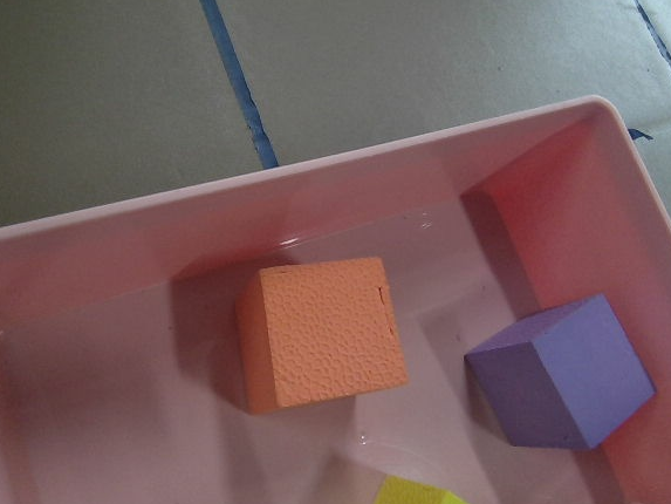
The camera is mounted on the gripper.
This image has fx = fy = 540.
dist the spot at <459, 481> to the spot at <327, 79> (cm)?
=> Approximately 25.9 centimetres
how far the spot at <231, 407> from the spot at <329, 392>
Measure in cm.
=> Approximately 6.9 centimetres
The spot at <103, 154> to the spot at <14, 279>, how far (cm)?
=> Approximately 11.2 centimetres
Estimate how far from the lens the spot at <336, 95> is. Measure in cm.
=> Approximately 35.6 centimetres
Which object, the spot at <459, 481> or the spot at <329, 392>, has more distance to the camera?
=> The spot at <459, 481>
